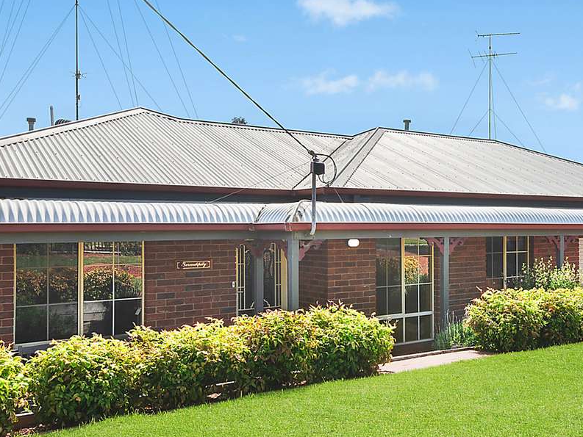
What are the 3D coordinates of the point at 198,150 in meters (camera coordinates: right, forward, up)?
(-1.95, 14.61, 1.45)

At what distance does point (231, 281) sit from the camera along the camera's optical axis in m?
12.4

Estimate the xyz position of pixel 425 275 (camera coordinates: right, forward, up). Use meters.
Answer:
(2.78, 13.44, -1.19)

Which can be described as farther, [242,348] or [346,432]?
[242,348]

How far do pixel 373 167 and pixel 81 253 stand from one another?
655cm

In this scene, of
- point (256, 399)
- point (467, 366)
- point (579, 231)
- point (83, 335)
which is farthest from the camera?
point (579, 231)

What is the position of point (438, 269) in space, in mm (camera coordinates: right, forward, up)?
(3133, 13764, -1098)

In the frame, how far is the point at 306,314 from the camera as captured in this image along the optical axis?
30.5 feet

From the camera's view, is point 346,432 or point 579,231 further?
point 579,231

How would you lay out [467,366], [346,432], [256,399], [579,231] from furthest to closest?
[579,231]
[467,366]
[256,399]
[346,432]

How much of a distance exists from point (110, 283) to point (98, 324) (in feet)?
2.27

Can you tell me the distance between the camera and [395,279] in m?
13.1

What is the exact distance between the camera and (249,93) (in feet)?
32.6

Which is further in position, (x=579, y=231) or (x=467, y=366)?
(x=579, y=231)

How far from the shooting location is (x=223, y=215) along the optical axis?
10962mm

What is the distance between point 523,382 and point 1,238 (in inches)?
281

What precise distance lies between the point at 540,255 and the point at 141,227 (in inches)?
394

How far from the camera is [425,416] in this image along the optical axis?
22.7 ft

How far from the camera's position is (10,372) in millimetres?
6982

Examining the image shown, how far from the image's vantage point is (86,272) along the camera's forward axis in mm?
11240

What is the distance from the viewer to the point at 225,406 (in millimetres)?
7697

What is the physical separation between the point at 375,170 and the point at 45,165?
6550 millimetres

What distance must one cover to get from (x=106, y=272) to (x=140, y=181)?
68.5 inches
